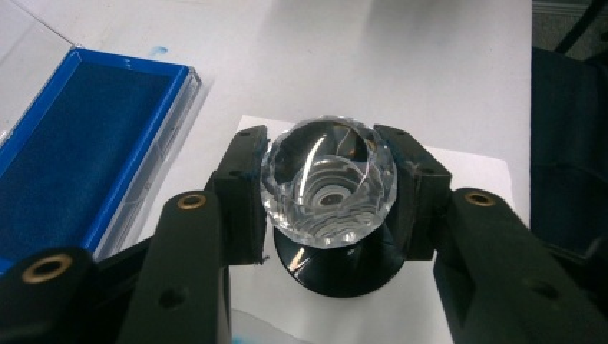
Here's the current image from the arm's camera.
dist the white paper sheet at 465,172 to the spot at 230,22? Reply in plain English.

I get 6.9 inches.

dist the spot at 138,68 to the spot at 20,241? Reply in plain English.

I get 4.3 inches.

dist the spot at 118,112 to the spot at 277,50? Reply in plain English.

I get 3.9 inches.

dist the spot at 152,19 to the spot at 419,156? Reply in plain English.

I get 8.8 inches.

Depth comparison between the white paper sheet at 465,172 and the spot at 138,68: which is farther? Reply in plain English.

The spot at 138,68, I'd say.

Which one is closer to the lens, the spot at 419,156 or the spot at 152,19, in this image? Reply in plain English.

That would be the spot at 419,156.

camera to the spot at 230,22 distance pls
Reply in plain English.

Maybe 8.3 inches.

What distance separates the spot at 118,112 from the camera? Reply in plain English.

The depth is 6.8 inches.

